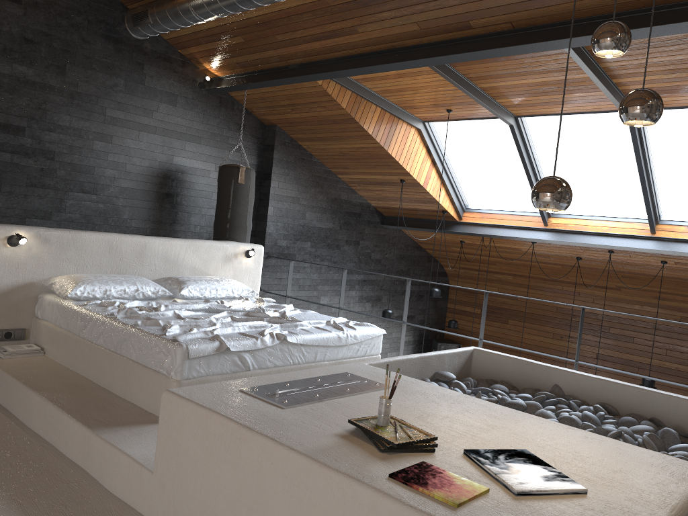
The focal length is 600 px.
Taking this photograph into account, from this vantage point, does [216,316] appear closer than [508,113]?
Yes

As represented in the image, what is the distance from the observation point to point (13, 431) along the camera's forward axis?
3389 mm

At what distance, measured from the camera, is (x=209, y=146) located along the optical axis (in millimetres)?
7288

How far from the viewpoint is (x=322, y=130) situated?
24.5 feet

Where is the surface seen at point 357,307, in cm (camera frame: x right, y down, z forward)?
(21, 80, 938)

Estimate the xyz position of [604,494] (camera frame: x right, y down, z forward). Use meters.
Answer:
(0.83, 0.76, 1.91)

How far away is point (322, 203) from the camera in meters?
8.57

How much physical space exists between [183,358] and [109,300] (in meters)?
1.38

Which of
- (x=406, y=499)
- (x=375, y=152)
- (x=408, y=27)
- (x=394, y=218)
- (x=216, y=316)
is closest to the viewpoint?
(x=406, y=499)

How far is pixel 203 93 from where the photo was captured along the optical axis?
7141mm

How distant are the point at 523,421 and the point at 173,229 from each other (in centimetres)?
531

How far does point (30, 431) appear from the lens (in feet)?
11.2

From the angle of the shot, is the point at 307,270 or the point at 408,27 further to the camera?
the point at 307,270

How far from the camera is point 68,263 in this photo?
184 inches

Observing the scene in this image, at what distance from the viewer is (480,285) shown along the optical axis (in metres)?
10.8

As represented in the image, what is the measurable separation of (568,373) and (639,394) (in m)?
0.44

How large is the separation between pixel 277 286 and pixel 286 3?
3.91m

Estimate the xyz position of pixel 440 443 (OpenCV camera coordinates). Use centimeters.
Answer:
(36, 70, 224)

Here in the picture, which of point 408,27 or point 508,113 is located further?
point 508,113

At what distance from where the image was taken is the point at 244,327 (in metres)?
3.80

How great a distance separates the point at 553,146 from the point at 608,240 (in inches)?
53.7

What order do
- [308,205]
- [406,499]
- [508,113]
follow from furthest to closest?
[308,205]
[508,113]
[406,499]

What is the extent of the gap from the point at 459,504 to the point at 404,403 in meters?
1.02
